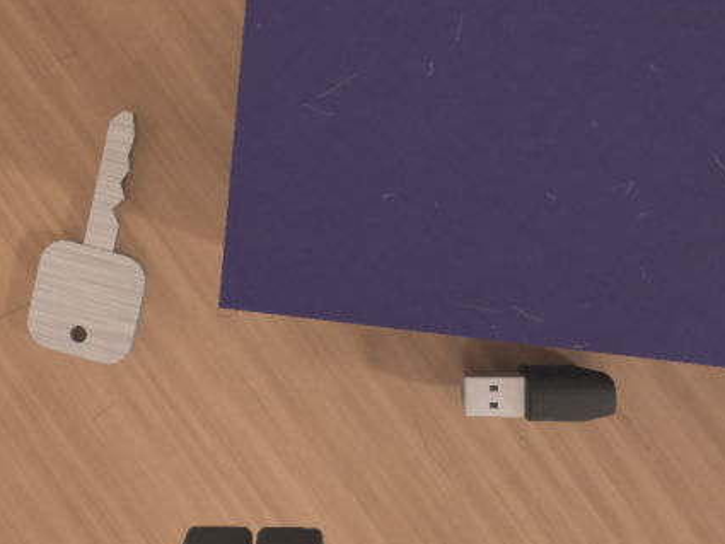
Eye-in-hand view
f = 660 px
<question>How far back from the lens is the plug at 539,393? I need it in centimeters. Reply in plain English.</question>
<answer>Roughly 13.7 centimeters from the viewpoint.</answer>
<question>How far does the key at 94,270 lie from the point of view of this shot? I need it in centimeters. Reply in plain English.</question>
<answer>Approximately 14.5 centimeters.</answer>
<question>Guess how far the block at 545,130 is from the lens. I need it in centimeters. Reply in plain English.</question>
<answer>I'd say 8.9 centimeters.</answer>
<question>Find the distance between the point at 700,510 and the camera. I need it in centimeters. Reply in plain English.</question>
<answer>The camera is 15.2 centimeters from the point at 700,510.</answer>
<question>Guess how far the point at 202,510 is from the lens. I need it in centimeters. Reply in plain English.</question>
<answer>Maybe 15.4 centimeters.</answer>
